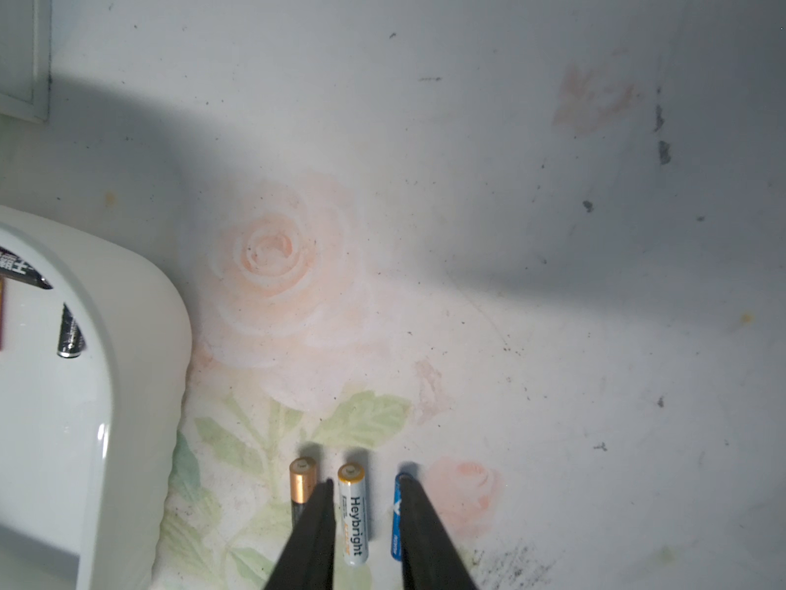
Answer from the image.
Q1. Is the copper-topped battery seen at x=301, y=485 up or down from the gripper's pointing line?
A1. down

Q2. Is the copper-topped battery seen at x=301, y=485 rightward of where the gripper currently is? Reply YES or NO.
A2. NO

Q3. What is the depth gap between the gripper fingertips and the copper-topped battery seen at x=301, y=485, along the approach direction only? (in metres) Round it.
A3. 0.05

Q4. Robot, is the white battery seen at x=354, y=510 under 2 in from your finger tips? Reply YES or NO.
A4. NO

